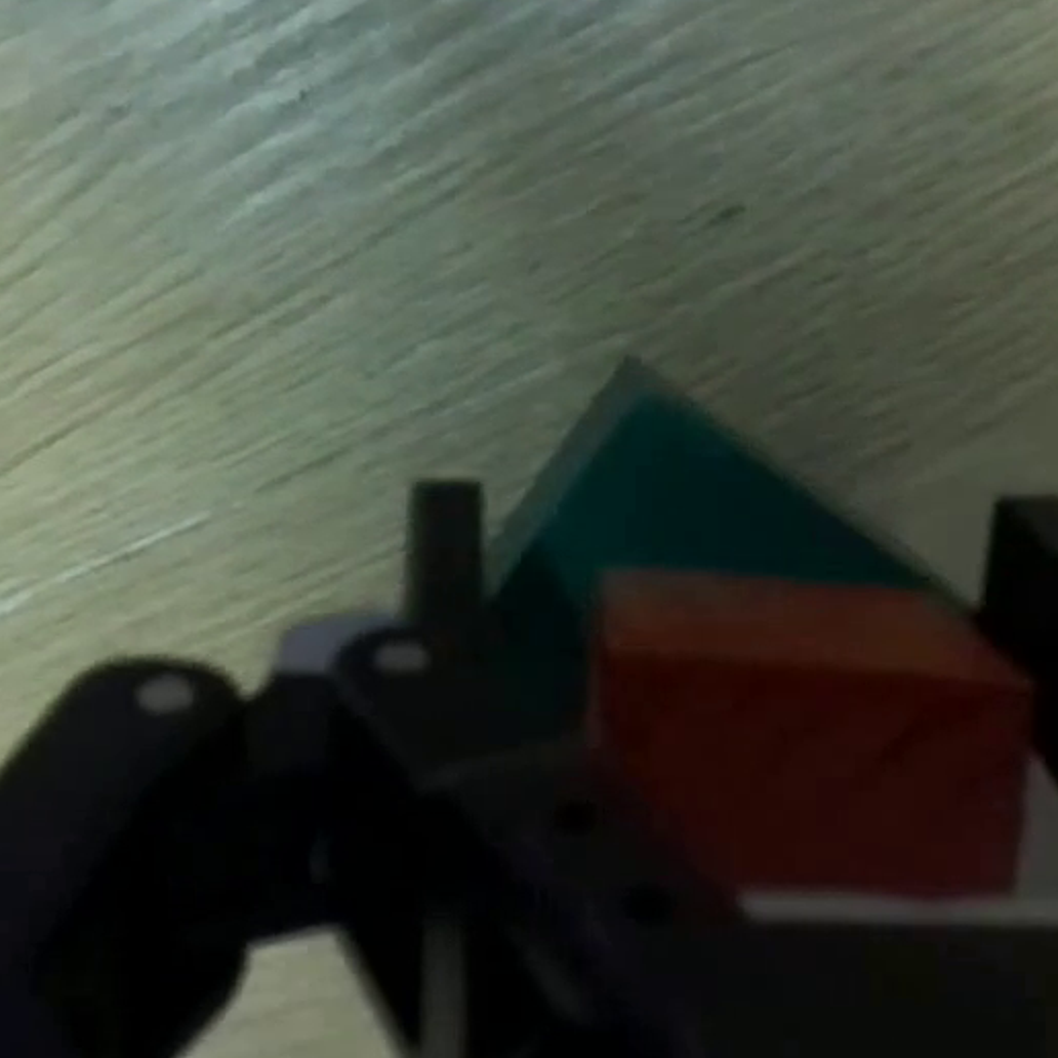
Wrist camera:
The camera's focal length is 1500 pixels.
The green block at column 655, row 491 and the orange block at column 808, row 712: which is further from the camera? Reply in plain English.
Given the green block at column 655, row 491 and the orange block at column 808, row 712, the farther one from the lens is the green block.
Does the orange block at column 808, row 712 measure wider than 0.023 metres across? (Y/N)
Y
